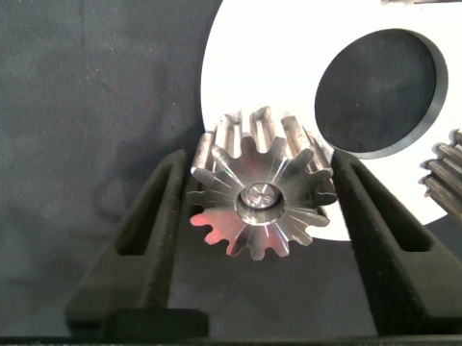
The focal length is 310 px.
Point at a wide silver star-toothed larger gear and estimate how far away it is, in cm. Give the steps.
Location: (262, 169)
Edge pixels: (186, 195), (331, 173)
Size in pixels = sqrt((331 - 186)**2 + (195 - 173)**2) = 147 px
True size ~ 4.9 cm
Distance = focal length * true size / size in pixels = 310 * 4.9 / 147 = 10.3 cm
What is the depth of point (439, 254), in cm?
7.4
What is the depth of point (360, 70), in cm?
11.9
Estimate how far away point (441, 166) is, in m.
0.127
